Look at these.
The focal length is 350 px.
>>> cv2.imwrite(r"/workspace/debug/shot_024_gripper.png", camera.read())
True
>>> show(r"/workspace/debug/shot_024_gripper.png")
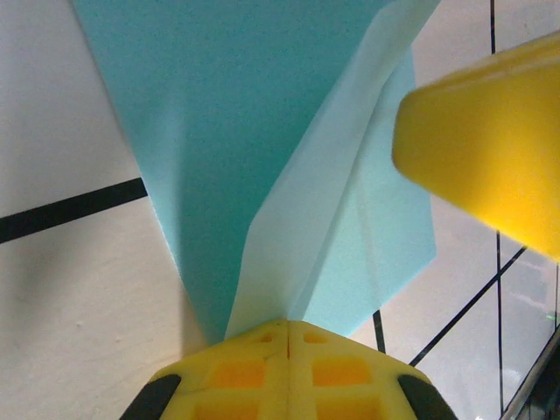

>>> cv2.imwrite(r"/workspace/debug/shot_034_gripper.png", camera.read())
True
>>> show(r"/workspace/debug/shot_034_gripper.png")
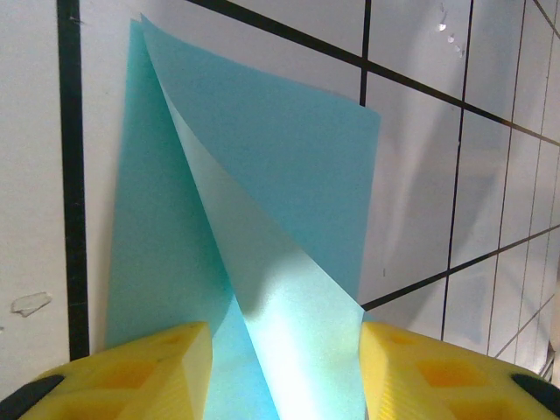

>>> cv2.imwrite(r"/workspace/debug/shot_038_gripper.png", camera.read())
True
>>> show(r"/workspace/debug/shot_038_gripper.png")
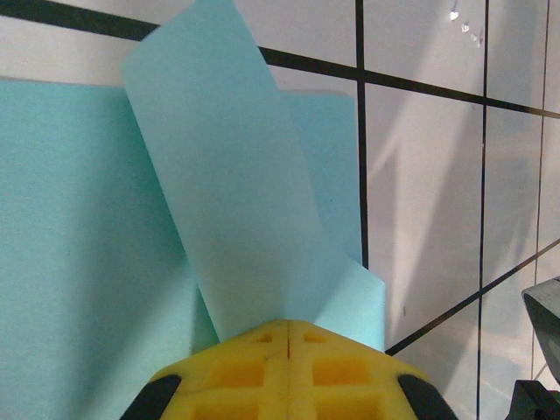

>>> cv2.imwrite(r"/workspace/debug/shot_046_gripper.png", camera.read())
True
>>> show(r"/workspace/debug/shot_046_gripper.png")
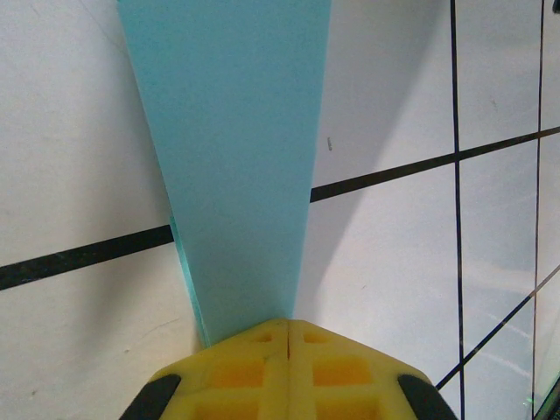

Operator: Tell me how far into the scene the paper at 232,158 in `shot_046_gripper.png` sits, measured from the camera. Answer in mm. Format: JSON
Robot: {"value_mm": 78}
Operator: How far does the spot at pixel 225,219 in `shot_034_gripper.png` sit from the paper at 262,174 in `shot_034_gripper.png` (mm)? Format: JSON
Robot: {"value_mm": 22}
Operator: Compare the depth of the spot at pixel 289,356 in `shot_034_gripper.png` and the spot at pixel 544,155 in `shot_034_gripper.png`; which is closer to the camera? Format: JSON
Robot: {"value": "spot at pixel 289,356 in `shot_034_gripper.png`"}
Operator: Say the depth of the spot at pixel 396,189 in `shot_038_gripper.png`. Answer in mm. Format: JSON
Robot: {"value_mm": 127}
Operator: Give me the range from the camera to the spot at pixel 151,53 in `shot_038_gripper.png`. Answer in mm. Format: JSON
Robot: {"value_mm": 66}
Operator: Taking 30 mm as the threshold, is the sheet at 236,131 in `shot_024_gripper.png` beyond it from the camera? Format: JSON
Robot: {"value": true}
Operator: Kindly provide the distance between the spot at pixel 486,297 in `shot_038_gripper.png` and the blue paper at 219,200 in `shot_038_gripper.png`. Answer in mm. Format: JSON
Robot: {"value_mm": 181}
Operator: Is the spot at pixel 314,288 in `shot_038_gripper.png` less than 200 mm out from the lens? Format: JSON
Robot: {"value": true}
